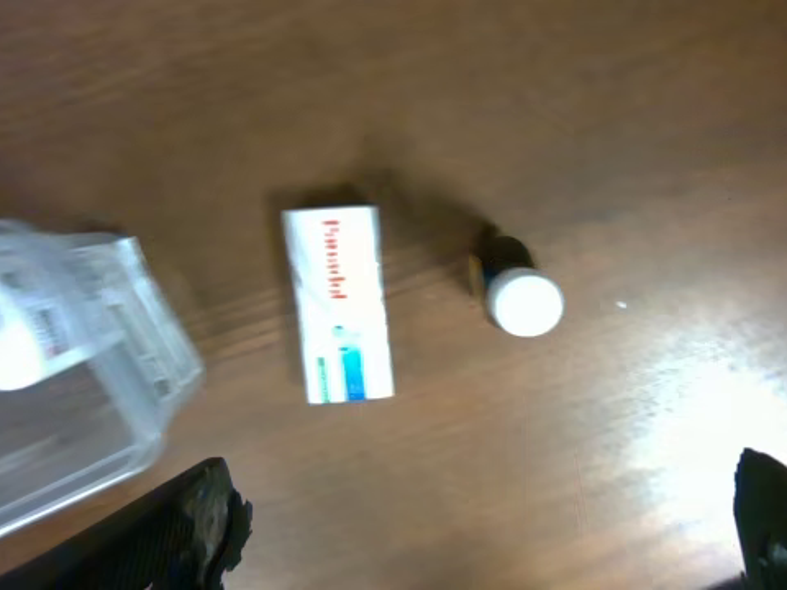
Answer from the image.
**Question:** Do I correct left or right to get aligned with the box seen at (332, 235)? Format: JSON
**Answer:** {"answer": "left"}

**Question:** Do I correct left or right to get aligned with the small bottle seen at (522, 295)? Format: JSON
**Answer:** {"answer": "right"}

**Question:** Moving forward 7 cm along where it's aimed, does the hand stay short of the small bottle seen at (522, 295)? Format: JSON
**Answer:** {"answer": true}

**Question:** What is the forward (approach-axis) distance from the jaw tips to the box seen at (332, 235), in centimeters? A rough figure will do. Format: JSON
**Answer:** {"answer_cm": 23}

